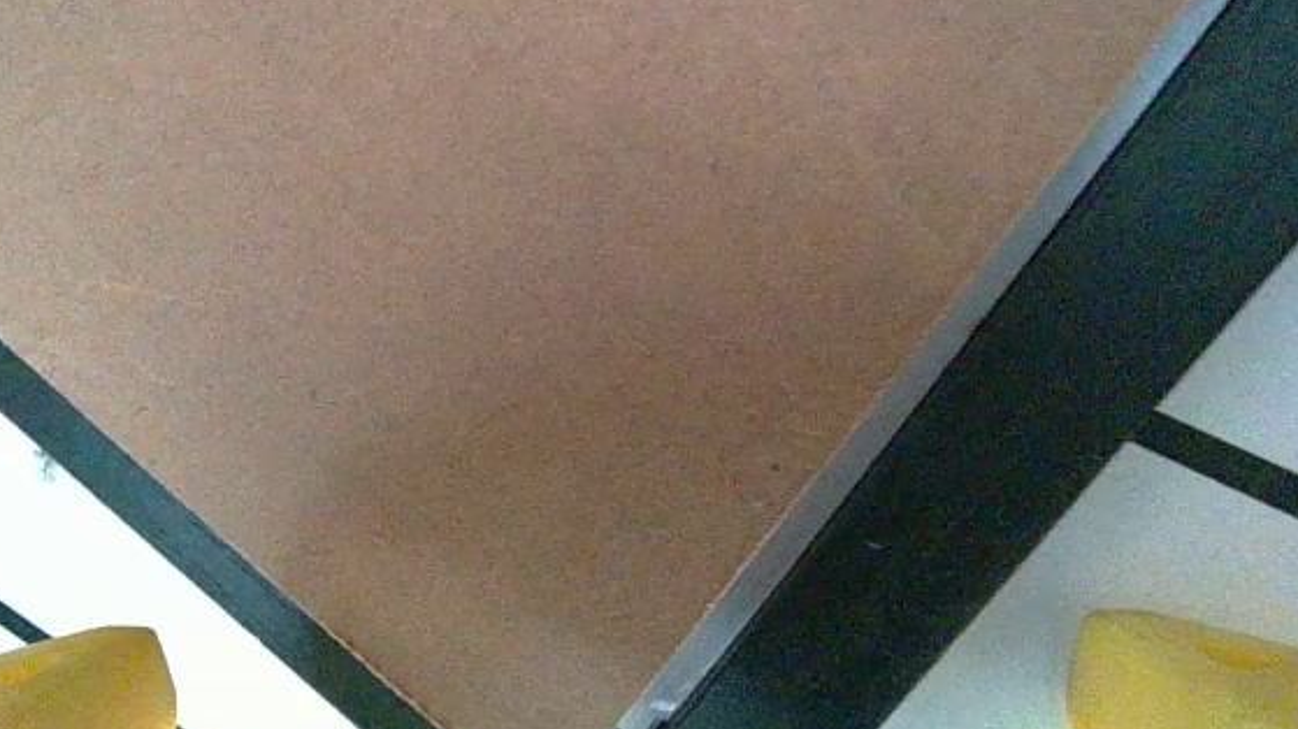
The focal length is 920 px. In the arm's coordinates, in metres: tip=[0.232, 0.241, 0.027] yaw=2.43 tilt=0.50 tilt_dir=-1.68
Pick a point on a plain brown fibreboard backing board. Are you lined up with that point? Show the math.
Plain brown fibreboard backing board: at (479, 159)
Going straight down, the gripper lands at: (630, 646)
Offset right in the picture ≈ -0.015 m
Offset up in the picture ≈ 0.053 m
Picture right, in the arm's axes = (cos(yaw), sin(yaw)) = (cos(2.43), sin(2.43)) = (-0.757, 0.653)
Picture up, in the arm's axes = (-sin(yaw), cos(yaw)) = (-0.653, -0.757)
Move = offset right * picture right + offset up * picture up = -0.015 * (-0.757, 0.653) + 0.053 * (-0.653, -0.757) = (-0.023, -0.050) m
Target = tip + move = (0.232, 0.241) + (-0.023, -0.050) = (0.209, 0.191) m
Length of the move = sqrt((-0.023)^2 + (-0.050)^2) = 0.055 m
Lined up (within 0.02 m)? 0.055 >= 0.02, so no
